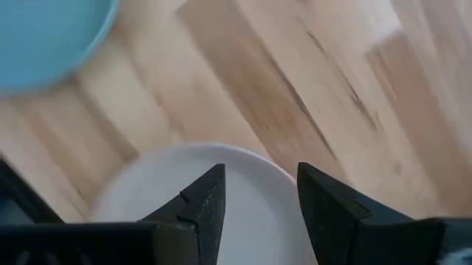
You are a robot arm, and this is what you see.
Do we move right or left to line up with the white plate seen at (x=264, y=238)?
I'd say right.

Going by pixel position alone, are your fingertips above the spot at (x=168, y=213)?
Yes.

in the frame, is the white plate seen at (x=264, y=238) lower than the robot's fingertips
Yes.

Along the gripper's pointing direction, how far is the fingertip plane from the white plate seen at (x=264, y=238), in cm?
Around 6.9 centimeters forward.

